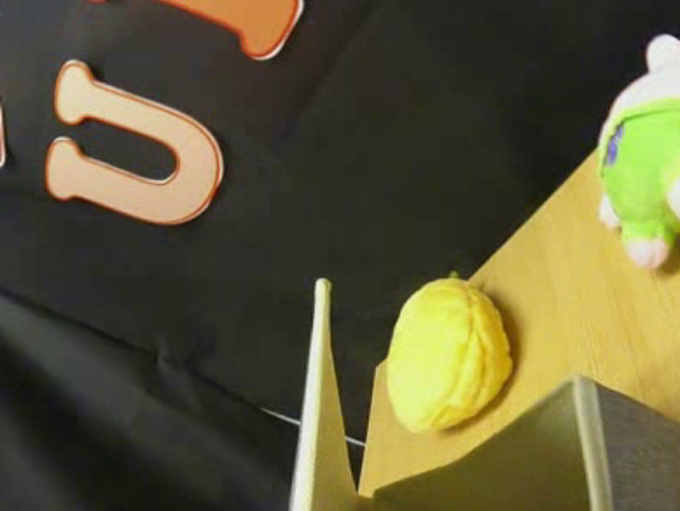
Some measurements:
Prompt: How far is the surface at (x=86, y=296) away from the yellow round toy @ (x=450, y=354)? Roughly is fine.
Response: 805 mm.

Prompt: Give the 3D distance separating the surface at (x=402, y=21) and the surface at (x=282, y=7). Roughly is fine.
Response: 144 mm.

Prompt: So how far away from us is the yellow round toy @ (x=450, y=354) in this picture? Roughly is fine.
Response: 541 mm.

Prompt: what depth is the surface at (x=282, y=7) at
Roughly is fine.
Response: 635 mm.

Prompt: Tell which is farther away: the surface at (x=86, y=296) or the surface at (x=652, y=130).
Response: The surface at (x=86, y=296).

